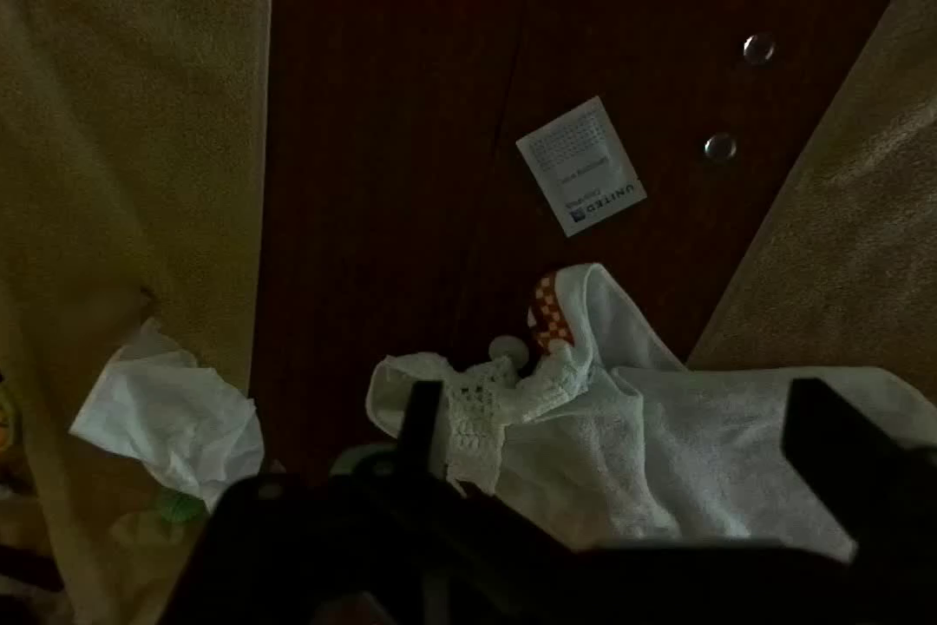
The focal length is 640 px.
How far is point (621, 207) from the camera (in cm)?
46.1
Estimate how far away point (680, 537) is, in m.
0.568
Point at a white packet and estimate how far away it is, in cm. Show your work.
Location: (573, 150)
Opposite edges: (557, 119), (607, 216)
Span in pixels = √((607 - 557)² + (216 - 119)²) = 109 px
True span ≈ 7.8 cm
Depth = focal length × true span / span in pixels = 640 × 7.8 / 109 = 45.8 cm
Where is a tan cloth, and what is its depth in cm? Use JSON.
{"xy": [102, 92], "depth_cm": 44.7}
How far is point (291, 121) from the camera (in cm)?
45.1
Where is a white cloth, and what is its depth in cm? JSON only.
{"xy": [619, 445], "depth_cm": 49.0}
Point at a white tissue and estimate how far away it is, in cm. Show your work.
Location: (165, 415)
Opposite edges: (102, 370), (260, 462)
Span in pixels = √((260 - 102)² + (462 - 370)²) = 183 px
True span ≈ 15.2 cm
Depth = focal length × true span / span in pixels = 640 × 15.2 / 183 = 53.2 cm
